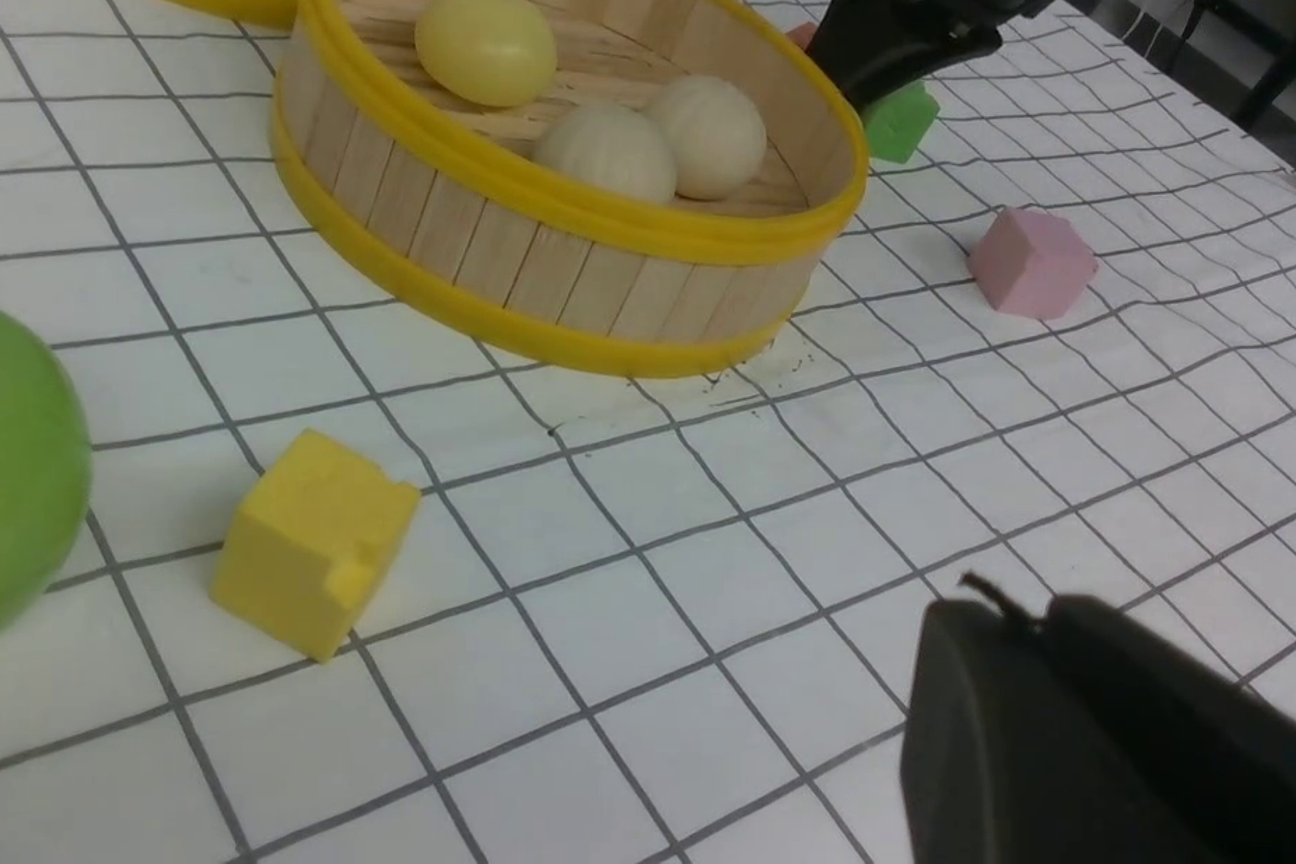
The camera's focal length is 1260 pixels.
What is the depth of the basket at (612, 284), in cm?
43.1
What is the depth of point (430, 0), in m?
0.471
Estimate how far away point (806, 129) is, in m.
0.518
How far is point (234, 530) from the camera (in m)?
0.295
